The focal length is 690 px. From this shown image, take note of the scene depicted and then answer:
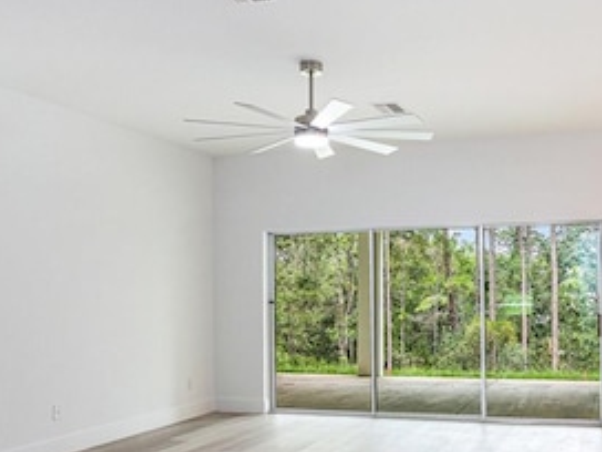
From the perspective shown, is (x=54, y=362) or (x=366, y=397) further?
(x=366, y=397)

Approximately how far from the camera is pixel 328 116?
4.18 meters

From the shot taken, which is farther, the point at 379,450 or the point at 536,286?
the point at 536,286

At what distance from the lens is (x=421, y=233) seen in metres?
7.05

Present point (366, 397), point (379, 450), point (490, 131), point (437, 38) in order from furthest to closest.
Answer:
point (366, 397) > point (490, 131) > point (379, 450) > point (437, 38)

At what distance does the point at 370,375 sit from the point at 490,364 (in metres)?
1.34

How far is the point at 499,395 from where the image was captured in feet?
23.8

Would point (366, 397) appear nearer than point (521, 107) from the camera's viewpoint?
No

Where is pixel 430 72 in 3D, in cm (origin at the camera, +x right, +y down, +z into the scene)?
(90, -104, 474)

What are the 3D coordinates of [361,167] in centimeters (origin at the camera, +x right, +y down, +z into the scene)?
(67, -60, 723)

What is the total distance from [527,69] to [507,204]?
86.0 inches

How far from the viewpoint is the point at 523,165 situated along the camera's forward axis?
652 centimetres

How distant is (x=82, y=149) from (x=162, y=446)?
2.55m

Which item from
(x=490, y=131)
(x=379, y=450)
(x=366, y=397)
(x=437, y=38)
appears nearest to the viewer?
(x=437, y=38)

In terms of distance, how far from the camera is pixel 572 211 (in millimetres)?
6265

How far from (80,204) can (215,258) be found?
194 cm

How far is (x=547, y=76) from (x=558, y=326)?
2826 millimetres

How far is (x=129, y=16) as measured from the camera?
413 centimetres

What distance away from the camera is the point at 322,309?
24.7 ft

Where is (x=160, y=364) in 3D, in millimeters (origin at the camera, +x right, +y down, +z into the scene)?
(-1301, 1352, 6929)

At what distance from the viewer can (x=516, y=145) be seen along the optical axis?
6.56m

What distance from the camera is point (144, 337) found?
6.75m

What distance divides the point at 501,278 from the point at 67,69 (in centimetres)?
410
